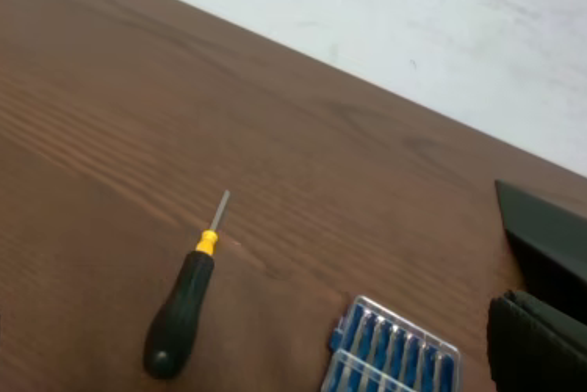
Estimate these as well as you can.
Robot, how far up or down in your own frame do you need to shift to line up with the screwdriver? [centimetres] 12.8 down
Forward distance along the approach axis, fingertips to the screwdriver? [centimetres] 10.9
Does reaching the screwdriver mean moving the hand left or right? left
